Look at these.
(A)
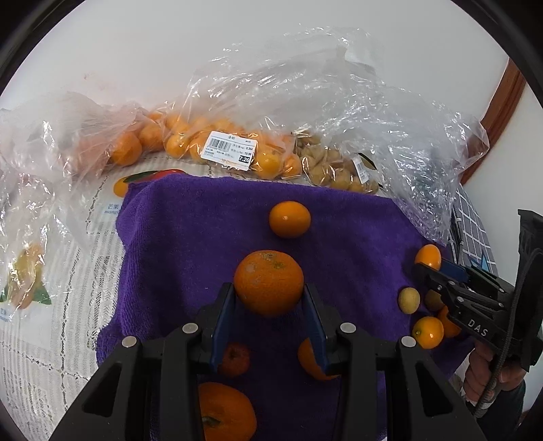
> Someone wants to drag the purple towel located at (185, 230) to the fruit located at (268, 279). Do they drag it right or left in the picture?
right
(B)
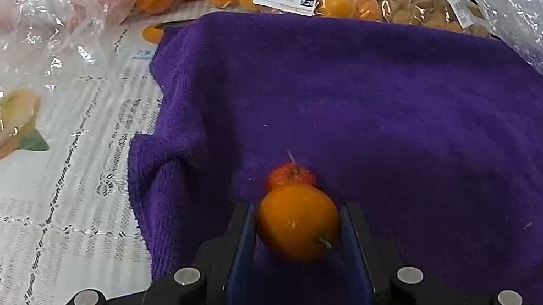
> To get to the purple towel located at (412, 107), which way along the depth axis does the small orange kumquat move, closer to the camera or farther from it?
farther
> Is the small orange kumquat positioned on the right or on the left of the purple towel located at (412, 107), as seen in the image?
left
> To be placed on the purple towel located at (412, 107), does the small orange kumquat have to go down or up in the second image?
up
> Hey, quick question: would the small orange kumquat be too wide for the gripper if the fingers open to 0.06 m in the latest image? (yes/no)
no
